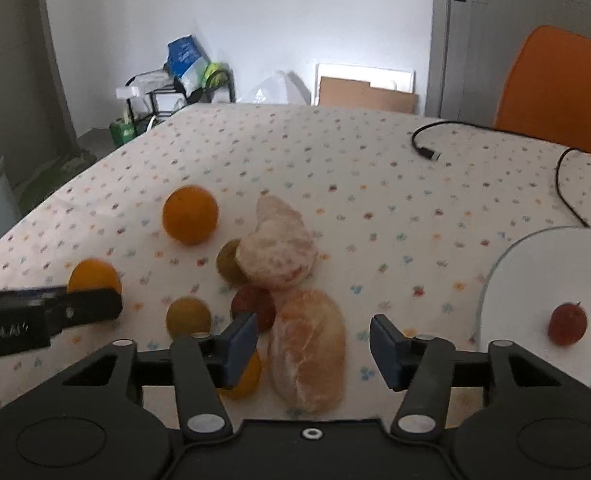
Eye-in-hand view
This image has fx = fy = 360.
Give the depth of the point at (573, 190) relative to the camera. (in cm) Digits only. 28.7
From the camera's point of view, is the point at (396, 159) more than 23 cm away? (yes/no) yes
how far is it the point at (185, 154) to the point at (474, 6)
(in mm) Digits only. 1430
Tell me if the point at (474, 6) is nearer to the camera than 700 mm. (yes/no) no
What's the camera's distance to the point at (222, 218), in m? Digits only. 0.280
